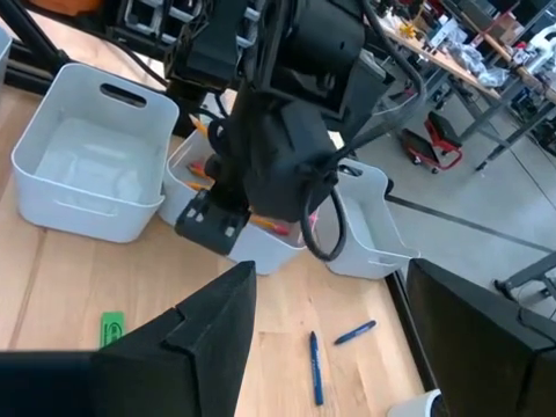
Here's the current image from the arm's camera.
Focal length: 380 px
Figure out whether the blue pen at (351, 335) lies left or right of the hand. Right.
wrist cam says up or down from the tool axis for the blue pen at (351, 335)? Down.
Forward gap along the gripper's pointing direction between gripper tips and the blue pen at (351, 335)? A rough figure will do. Approximately 32 centimeters.
